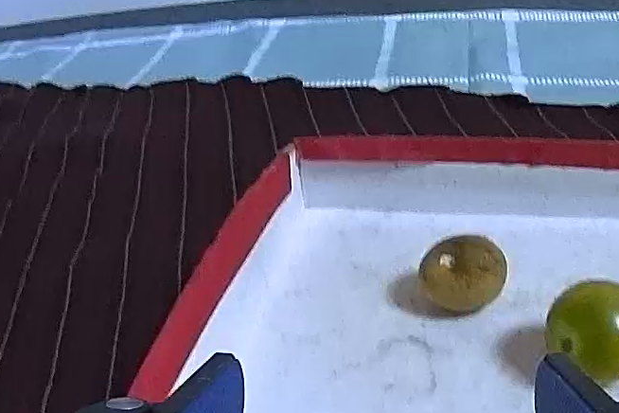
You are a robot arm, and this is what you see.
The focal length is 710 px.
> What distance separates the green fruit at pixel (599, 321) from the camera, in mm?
Roughly 208 mm.
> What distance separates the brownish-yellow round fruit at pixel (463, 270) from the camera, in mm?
Roughly 243 mm.
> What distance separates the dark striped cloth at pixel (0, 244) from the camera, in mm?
Roughly 311 mm.
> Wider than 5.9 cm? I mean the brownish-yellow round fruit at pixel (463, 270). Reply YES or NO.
NO.
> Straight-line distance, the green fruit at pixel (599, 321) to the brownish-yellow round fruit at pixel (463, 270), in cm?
Roughly 5.4 cm in a straight line.
